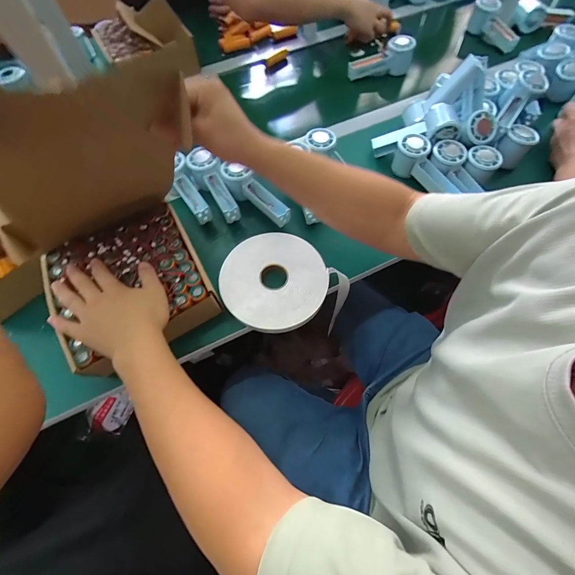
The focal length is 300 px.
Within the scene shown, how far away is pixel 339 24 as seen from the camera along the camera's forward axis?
756 mm

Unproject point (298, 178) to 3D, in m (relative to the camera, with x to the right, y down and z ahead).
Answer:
(0.014, -0.137, 0.377)

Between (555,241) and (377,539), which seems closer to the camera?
(377,539)

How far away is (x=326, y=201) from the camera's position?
15.31 inches

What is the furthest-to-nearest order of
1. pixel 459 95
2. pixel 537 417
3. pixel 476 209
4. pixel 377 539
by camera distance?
1. pixel 459 95
2. pixel 476 209
3. pixel 377 539
4. pixel 537 417

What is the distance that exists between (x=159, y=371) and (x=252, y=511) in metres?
0.15

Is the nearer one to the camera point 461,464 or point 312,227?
point 461,464

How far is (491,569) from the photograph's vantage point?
0.539 feet

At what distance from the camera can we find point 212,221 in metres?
0.55

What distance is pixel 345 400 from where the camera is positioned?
0.74 meters

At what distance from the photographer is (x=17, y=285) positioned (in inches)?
17.89

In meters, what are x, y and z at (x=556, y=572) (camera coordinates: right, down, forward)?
(0.130, 0.137, 0.144)

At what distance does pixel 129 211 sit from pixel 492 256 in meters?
0.47

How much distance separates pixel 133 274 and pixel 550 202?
468 millimetres

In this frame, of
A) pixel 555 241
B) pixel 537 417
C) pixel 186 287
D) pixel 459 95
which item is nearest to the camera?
pixel 537 417

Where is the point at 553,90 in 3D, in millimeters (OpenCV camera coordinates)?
(552, -408, 618)

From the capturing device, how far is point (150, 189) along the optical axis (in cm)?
43.9

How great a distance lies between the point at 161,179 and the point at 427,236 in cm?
36.8

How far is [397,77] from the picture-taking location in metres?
0.73

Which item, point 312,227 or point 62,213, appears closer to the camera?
point 62,213

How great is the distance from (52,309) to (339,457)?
48.3 centimetres

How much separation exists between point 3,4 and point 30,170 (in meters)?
0.16

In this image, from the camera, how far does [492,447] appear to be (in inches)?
7.80
